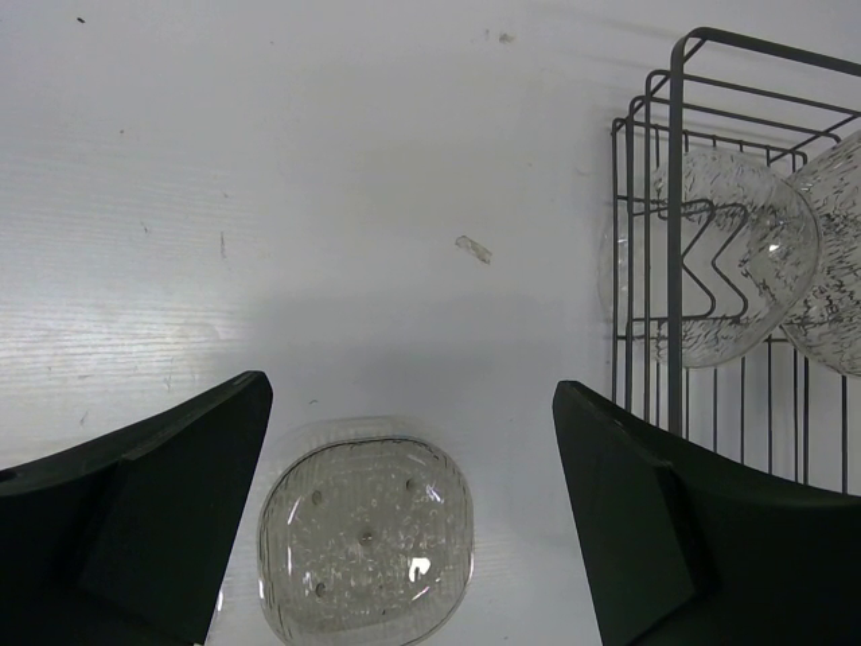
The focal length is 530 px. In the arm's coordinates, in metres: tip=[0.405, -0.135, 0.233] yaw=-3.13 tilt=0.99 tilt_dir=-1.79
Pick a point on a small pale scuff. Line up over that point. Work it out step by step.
Small pale scuff: pixel (464, 242)
Where the gripper would land: (315, 373)
Gap right in the picture ≈ 0.105 m
Gap up in the picture ≈ 0.096 m
Picture right, in the arm's axes = (cos(yaw), sin(yaw)) = (cos(-3.13), sin(-3.13)) = (-1.000, -0.012)
Picture up, in the arm's axes = (-sin(yaw), cos(yaw)) = (0.012, -1.000)
Move = gap right × picture right + gap up × picture up = 0.105 × (-1.000, -0.012) + 0.096 × (0.012, -1.000) = (-0.104, -0.097) m
Target = tip + move = (0.405, -0.135) + (-0.104, -0.097) = (0.301, -0.232) m
Distance to move = √((-0.104)² + (-0.097)²) = 0.142 m
Lined up before moving (within 0.02 m)? 0.142 ≥ 0.02, so no
